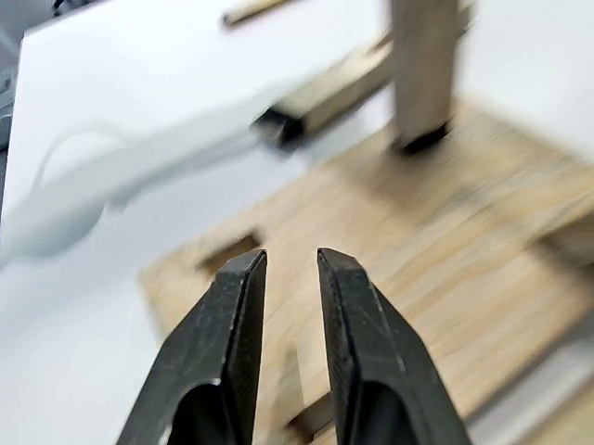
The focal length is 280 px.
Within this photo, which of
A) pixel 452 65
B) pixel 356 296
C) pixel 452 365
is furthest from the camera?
pixel 452 65

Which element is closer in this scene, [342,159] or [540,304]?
[540,304]

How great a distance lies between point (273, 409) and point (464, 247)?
11.1 centimetres

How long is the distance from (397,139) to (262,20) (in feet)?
0.92

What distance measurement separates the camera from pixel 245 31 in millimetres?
332

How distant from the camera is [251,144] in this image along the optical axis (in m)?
0.23

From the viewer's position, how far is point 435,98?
155 mm

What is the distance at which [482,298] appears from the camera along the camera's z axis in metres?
0.12

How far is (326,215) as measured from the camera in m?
0.16

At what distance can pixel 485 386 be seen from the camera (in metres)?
0.11

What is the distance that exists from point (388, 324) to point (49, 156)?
1.185 feet

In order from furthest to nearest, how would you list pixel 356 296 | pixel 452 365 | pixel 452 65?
1. pixel 452 65
2. pixel 452 365
3. pixel 356 296

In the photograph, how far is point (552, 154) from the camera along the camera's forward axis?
146 mm

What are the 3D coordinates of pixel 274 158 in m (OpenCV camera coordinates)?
(-0.016, -0.063, 0.220)

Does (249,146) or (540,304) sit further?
(249,146)

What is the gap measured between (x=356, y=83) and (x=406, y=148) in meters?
0.09

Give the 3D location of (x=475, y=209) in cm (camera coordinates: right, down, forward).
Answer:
(8.9, -1.5, 14.0)

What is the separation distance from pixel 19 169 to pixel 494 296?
0.41 metres

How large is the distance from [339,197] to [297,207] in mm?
25

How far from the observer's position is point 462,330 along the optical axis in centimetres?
11.5

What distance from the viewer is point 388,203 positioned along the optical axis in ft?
0.51

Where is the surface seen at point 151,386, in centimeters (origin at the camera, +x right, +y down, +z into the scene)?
(-2.9, 2.9, 5.7)

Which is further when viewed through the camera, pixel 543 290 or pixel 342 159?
pixel 342 159
